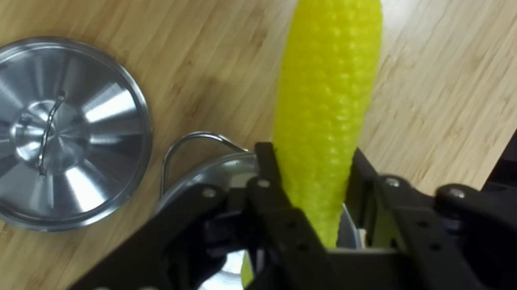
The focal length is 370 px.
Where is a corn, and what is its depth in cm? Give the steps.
Pixel: (330, 64)
Edges: (277, 91), (366, 110)
Size in the image = √((366 − 277)² + (110 − 91)²) = 91 px
Actual size ≈ 3.5 cm
Depth = focal length × actual size ÷ size in the image = 370 × 3.5 ÷ 91 = 14.2 cm
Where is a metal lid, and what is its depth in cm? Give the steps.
Pixel: (51, 139)
Edges: (26, 227), (72, 41)
Size in the image = √((72 − 26)² + (227 − 41)²) = 192 px
Actual size ≈ 12.1 cm
Depth = focal length × actual size ÷ size in the image = 370 × 12.1 ÷ 192 = 23.3 cm
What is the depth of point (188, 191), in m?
0.120
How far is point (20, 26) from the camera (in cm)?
23.3
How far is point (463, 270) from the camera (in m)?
0.078
